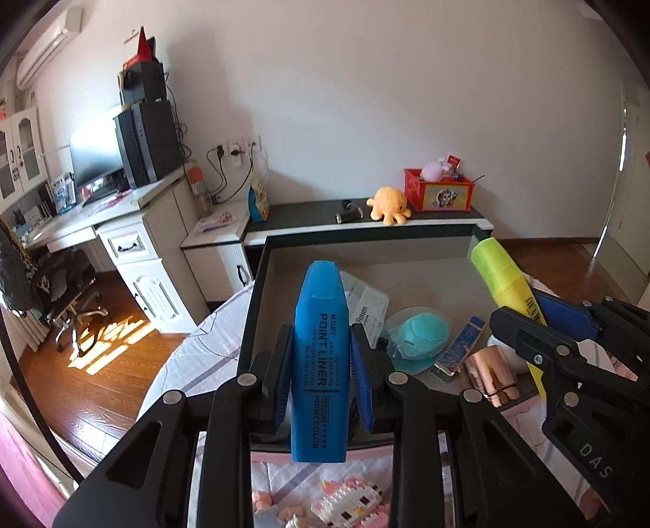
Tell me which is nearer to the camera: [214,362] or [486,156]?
[214,362]

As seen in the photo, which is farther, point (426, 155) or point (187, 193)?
point (426, 155)

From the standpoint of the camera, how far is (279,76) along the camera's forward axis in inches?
35.65

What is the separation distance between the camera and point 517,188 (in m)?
1.233

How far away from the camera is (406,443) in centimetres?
4.9

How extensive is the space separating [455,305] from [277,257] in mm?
218

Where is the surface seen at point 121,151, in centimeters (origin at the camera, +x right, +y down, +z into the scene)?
(-83.5, -48.8, 72.5)

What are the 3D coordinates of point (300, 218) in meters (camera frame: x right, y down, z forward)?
(-0.088, -0.223, 1.139)

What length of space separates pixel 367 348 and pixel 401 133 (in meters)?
1.283

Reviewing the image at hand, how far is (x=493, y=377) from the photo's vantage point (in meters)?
0.141

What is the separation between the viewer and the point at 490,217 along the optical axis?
1365 mm

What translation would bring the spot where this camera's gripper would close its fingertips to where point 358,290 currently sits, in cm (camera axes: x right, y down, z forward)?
(3.8, -1.3, 10.4)

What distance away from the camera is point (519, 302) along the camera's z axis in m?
0.092

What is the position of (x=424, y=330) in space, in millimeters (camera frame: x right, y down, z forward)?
(91, 54, 199)

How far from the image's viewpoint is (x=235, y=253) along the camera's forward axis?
1014 mm

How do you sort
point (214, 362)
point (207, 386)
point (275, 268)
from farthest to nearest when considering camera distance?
point (275, 268)
point (214, 362)
point (207, 386)

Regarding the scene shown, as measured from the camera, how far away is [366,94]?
973 mm

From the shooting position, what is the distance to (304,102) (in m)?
0.992

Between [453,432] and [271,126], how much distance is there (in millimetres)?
1266

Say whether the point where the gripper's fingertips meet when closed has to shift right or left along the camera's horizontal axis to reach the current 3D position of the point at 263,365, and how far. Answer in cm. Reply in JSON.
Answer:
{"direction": "left", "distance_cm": 2.0}

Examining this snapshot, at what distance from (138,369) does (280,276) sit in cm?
118.7

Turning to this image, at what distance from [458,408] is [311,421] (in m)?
0.055

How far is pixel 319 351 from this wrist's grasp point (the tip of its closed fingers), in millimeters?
33

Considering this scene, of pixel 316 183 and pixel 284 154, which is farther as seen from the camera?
pixel 316 183

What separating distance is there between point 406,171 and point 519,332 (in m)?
1.260

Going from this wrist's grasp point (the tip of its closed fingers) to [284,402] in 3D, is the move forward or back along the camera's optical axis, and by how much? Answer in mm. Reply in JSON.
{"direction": "back", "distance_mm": 52}

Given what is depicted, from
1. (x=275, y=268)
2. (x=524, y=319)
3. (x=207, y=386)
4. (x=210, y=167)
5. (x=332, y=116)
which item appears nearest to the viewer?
(x=524, y=319)
